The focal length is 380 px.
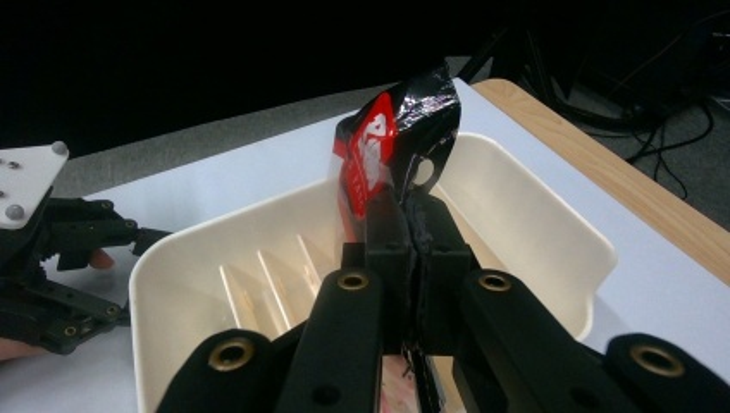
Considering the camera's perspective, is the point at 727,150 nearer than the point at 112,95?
No

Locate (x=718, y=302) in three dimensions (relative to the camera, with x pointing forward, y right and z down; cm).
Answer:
(27.3, 26.0, 7.1)

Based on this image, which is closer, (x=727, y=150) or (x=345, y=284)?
(x=345, y=284)

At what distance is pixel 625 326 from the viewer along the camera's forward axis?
26.2 cm

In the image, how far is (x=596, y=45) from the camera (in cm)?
128.0

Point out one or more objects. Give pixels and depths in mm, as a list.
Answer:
- red-and-black packet (391, 143): 110 mm
- cream tray (550, 233): 229 mm

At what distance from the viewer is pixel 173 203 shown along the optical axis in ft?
1.151

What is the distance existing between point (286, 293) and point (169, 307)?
83mm

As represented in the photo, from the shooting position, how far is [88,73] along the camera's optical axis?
1.073m

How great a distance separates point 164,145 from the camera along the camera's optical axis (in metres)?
1.282

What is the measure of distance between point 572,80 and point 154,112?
1.480 m

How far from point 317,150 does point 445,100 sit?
0.300 meters

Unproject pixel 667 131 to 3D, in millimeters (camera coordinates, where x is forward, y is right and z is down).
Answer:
(1377, 1123, -276)

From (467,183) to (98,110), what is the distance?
4.213ft

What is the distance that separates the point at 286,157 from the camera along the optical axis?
39.0 cm

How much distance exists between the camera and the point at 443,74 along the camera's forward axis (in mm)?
110

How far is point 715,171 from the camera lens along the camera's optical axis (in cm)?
123.4

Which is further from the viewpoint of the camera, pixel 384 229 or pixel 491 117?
pixel 491 117
